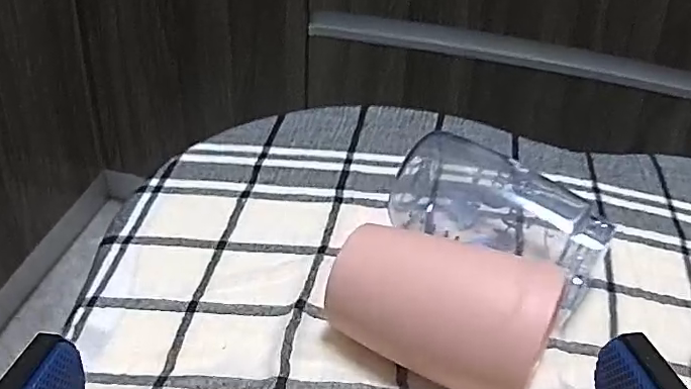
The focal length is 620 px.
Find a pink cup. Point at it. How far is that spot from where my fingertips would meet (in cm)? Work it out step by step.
Where the fingertips would meet: at (339, 326), depth ≈ 13.1 cm
Pink cup: at (456, 313), depth ≈ 26.1 cm
Ahead = object depth - fingertip depth = 26.1 - 13.1 = 13.0 cm
Right of the fingertips ≈ 5.0 cm
Down from the fingertips ≈ 3.0 cm
Distance = sqrt(ahead^2 + right^2 + down^2) = sqrt(13.0^2 + 5.0^2 + 3.0^2) = 14.2 cm
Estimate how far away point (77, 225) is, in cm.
102.3
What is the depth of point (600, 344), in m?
0.32
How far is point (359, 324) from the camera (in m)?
0.29
